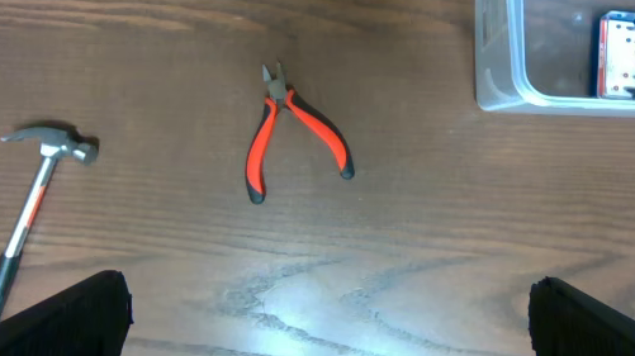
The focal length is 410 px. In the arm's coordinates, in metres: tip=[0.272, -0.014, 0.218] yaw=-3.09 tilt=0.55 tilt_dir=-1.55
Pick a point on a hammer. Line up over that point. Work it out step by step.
Hammer: pixel (58, 143)
Spot straight below the gripper: (322, 219)
Error right in the image ≈ -0.202 m
Error up in the image ≈ 0.056 m
Image right, in the arm's axes = (cos(yaw), sin(yaw)) = (cos(-3.09), sin(-3.09)) = (-0.999, -0.052)
Image up, in the arm's axes = (-sin(yaw), cos(yaw)) = (0.052, -0.999)
Move = error right × image right + error up × image up = -0.202 × (-0.999, -0.052) + 0.056 × (0.052, -0.999) = (0.205, -0.045) m
Target = tip + move = (0.272, -0.014) + (0.205, -0.045) = (0.477, -0.059) m
Distance to move = √(0.205² + (-0.045)²) = 0.210 m
Already lined up (within 0.02 m)? 0.210 ≥ 0.02, so no
